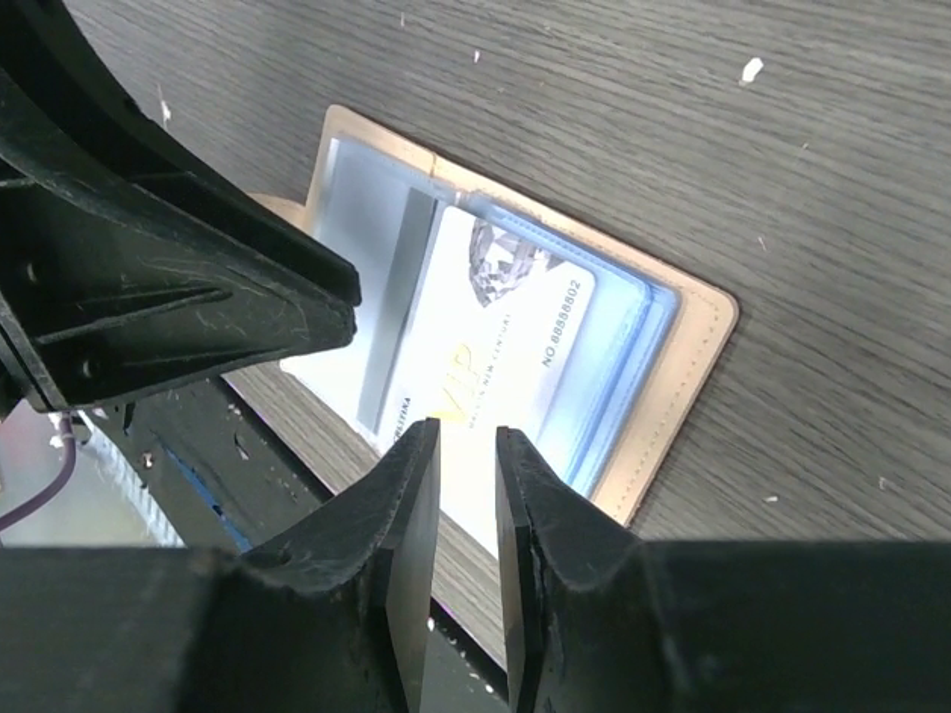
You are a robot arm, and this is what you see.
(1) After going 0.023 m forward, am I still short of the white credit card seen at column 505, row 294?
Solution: Yep
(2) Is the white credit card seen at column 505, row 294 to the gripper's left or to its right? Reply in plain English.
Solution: For alignment with the white credit card seen at column 505, row 294, the direction of travel is right.
